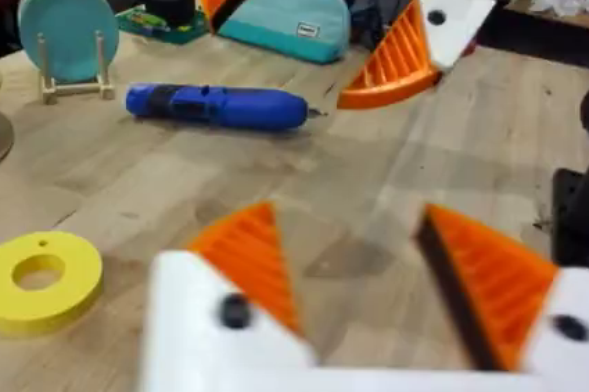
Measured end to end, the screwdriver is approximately 20.3 cm.
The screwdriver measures 4.4 cm across.
